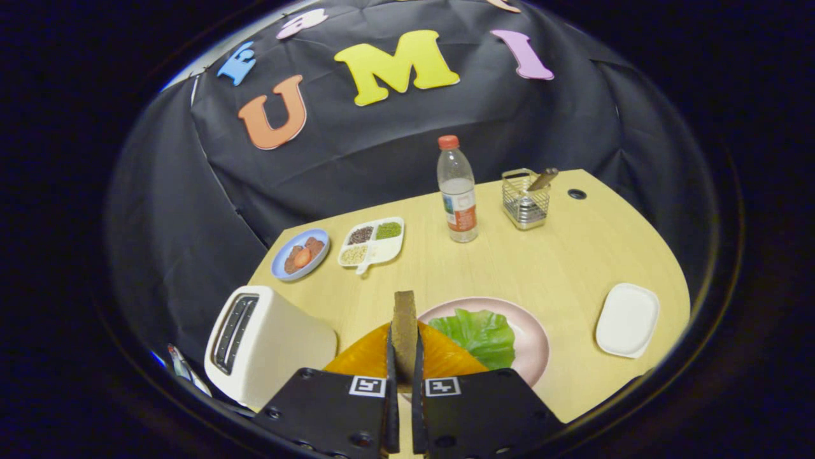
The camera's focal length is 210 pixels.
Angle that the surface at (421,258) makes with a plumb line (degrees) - 90 deg
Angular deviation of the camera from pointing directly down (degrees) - 54 deg
